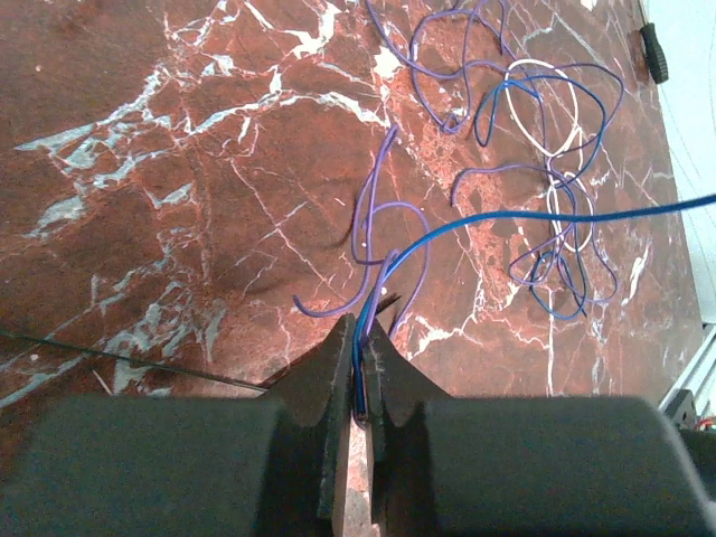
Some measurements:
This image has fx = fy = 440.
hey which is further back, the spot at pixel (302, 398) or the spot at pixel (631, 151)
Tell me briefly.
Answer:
Farther: the spot at pixel (631, 151)
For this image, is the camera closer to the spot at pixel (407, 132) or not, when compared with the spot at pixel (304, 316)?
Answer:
No
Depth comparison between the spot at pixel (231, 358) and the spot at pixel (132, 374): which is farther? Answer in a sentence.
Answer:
I think the spot at pixel (231, 358).
